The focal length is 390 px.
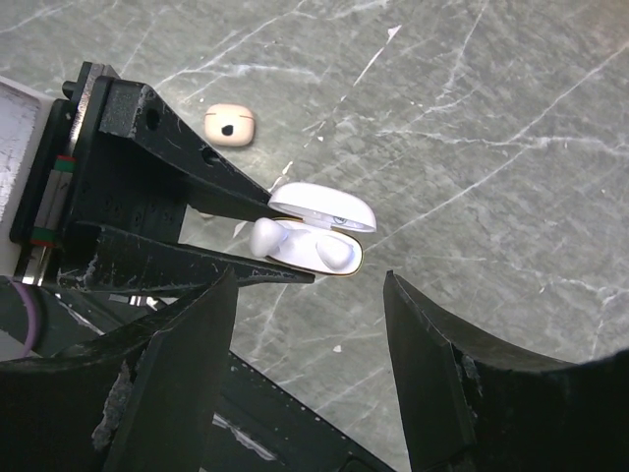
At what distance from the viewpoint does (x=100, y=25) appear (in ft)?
1.416

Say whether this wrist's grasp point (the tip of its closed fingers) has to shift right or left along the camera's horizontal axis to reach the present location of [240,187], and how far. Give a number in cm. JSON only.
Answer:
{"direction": "left", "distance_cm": 3.2}

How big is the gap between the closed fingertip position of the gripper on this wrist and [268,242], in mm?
37

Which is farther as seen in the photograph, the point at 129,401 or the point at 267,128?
the point at 267,128

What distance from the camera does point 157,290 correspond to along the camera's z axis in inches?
5.79

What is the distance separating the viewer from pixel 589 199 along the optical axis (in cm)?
48.9

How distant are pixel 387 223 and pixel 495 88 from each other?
0.221 meters

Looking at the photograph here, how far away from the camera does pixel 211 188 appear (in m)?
0.168

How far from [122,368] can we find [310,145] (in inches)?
15.97

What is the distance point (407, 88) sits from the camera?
1.536ft

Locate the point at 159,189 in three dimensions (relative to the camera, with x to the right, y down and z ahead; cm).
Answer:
(-7.5, -2.1, 17.9)

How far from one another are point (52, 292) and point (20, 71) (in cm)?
24.5

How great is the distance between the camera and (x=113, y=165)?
139 mm

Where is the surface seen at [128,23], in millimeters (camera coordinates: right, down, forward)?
(-220, -239, 435)

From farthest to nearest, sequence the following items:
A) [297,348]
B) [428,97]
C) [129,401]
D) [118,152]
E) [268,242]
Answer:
1. [428,97]
2. [297,348]
3. [268,242]
4. [118,152]
5. [129,401]

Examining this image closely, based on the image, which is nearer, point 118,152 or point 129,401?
point 129,401

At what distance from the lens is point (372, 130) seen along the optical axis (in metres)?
0.461

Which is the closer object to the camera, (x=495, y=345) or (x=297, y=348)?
(x=495, y=345)

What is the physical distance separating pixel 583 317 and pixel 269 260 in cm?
46.8

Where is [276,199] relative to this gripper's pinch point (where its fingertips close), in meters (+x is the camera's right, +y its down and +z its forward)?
(-0.016, -0.035, 0.031)

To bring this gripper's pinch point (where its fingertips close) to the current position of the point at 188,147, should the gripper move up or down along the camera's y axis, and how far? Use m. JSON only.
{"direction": "up", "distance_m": 0.053}

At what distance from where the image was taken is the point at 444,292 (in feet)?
1.515

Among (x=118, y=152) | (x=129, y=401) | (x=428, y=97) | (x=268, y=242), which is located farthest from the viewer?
(x=428, y=97)

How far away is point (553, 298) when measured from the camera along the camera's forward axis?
477mm

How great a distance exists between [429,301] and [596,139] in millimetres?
520

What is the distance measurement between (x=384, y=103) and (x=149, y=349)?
1.442 ft

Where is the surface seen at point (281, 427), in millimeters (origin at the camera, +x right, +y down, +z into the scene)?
(-45, 217, 432)
